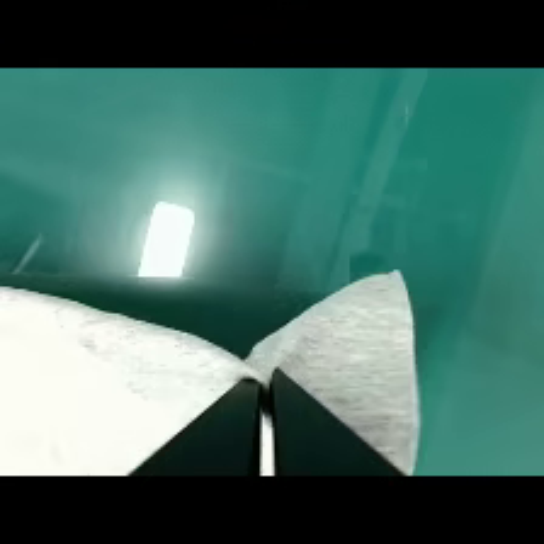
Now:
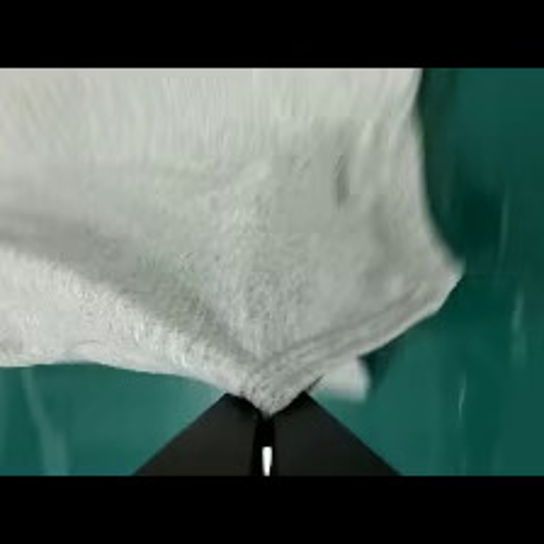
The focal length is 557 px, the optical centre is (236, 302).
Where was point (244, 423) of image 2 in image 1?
on the gripper
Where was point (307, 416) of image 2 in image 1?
on the gripper
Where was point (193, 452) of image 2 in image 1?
on the gripper
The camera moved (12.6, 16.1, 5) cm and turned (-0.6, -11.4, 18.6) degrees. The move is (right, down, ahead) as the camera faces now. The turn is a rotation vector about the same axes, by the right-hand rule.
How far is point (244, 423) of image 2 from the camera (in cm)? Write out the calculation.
In image 1: it moves with the camera, so can't triangulate
Depth by eye ≈ 12.7 cm
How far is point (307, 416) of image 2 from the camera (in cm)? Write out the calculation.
In image 1: it moves with the camera, so can't triangulate
Depth by eye ≈ 13.2 cm
